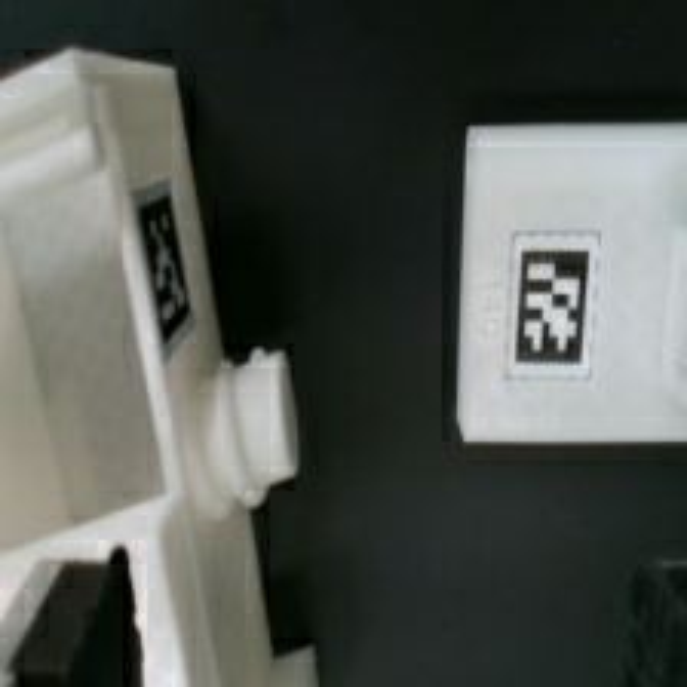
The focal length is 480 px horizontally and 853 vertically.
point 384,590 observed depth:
17.4 cm
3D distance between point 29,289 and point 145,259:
6.9 cm
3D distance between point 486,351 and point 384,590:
6.2 cm
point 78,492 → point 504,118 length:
15.7 cm
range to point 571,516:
16.8 cm
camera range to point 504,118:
14.9 cm
